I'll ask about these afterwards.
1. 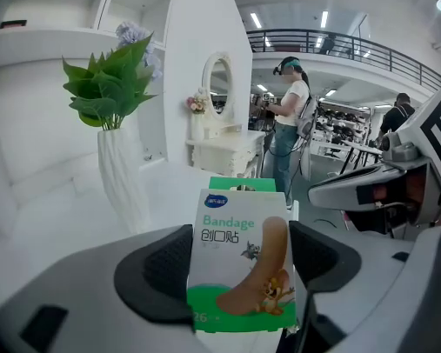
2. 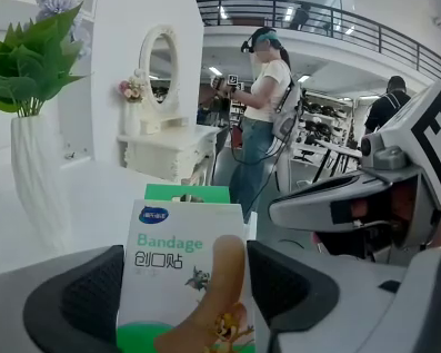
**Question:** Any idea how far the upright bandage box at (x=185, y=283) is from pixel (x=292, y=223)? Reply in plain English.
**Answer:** Going straight from the upright bandage box at (x=185, y=283) to pixel (x=292, y=223) covers 115 millimetres.

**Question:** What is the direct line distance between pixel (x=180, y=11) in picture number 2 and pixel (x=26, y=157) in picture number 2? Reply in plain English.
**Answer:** Going straight from pixel (x=180, y=11) in picture number 2 to pixel (x=26, y=157) in picture number 2 covers 1854 millimetres.

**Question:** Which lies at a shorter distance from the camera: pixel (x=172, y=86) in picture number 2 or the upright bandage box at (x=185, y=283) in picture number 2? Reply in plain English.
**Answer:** Of pixel (x=172, y=86) in picture number 2 and the upright bandage box at (x=185, y=283) in picture number 2, the camera is closer to the upright bandage box at (x=185, y=283) in picture number 2.

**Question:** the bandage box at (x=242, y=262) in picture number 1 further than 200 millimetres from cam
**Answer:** nope

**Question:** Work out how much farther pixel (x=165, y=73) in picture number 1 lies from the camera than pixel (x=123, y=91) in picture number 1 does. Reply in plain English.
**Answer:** Behind pixel (x=123, y=91) in picture number 1, at a greater camera distance, sits pixel (x=165, y=73) in picture number 1, by 315 millimetres.

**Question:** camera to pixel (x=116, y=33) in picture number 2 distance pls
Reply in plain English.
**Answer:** The range from the camera to pixel (x=116, y=33) in picture number 2 is 620 millimetres.

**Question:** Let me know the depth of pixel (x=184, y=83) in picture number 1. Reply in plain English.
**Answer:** The distance from the camera to pixel (x=184, y=83) in picture number 1 comes out to 826 millimetres.

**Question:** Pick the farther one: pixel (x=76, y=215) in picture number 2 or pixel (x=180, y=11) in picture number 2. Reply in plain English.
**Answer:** Between pixel (x=76, y=215) in picture number 2 and pixel (x=180, y=11) in picture number 2, the object deeper in the scene is pixel (x=180, y=11) in picture number 2.

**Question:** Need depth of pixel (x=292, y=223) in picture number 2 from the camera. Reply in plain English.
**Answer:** The picture puts pixel (x=292, y=223) in picture number 2 at a depth of 155 millimetres.

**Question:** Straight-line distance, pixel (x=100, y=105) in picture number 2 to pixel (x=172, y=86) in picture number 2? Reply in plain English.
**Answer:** Taking depth into account, pixel (x=100, y=105) in picture number 2 and pixel (x=172, y=86) in picture number 2 are 857 millimetres apart.

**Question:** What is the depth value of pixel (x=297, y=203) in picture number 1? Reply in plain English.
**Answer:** Along the camera's viewing axis, pixel (x=297, y=203) in picture number 1 is 376 millimetres out.

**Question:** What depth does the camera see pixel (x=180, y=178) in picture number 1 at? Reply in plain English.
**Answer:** Pixel (x=180, y=178) in picture number 1 sits 492 millimetres from the camera.

